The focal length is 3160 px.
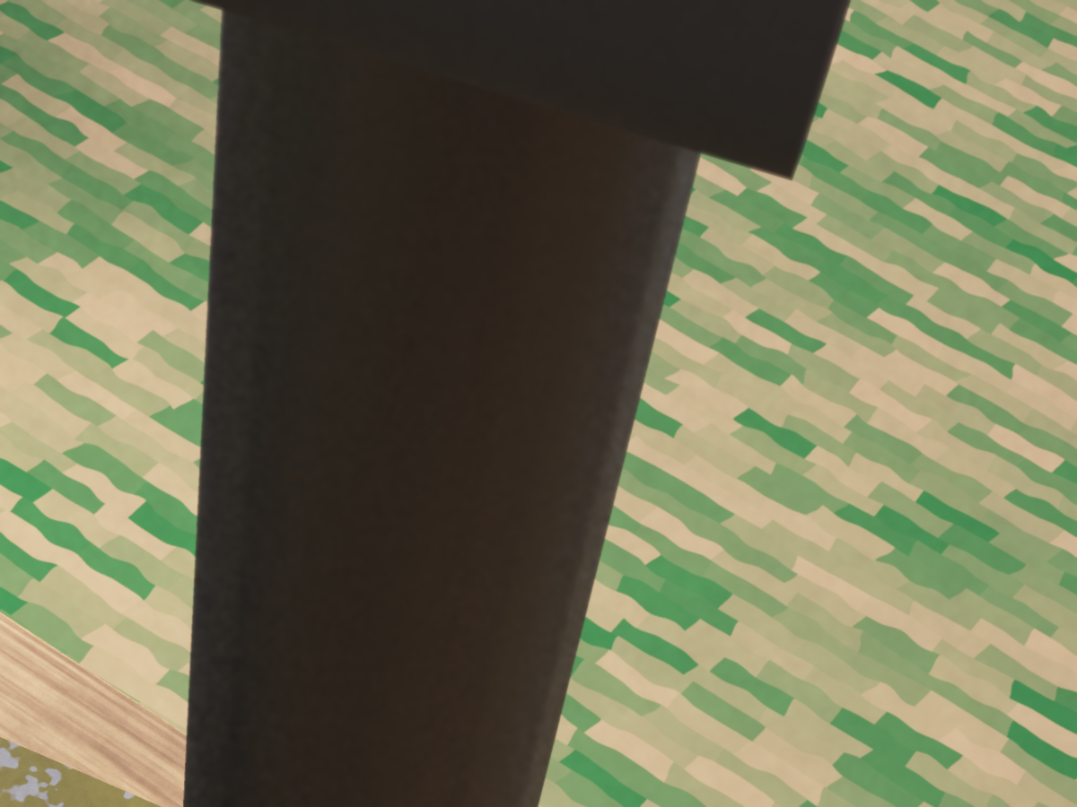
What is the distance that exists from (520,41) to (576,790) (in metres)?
1.67

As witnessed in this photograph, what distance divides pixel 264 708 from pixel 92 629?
1.58m

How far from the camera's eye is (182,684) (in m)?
1.91

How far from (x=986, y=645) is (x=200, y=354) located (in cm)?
55.7

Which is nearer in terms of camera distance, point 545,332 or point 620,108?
point 620,108

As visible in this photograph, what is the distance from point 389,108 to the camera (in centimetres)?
27.5

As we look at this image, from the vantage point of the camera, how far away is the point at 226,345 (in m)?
0.33

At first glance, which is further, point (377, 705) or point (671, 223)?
point (377, 705)

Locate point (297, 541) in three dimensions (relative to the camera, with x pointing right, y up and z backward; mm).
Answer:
(-26, -15, -338)

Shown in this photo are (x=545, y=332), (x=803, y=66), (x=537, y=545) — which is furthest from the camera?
(x=537, y=545)

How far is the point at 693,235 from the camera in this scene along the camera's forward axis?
2.32 meters

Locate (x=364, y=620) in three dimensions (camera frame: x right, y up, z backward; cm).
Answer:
(-1.9, -2.4, -34.6)

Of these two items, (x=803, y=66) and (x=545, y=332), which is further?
(x=545, y=332)

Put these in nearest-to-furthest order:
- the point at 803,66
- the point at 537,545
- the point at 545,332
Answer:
1. the point at 803,66
2. the point at 545,332
3. the point at 537,545

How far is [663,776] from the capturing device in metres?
1.92

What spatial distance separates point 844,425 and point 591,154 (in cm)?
192.2

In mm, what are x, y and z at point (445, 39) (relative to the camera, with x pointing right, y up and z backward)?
(-8, 30, -257)

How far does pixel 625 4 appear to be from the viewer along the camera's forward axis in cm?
24.6

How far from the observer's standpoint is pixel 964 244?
7.773 ft

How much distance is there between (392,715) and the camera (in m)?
0.36

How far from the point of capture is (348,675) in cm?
35.6

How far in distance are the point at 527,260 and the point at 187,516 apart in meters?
1.74

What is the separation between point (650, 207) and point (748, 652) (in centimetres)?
172.9
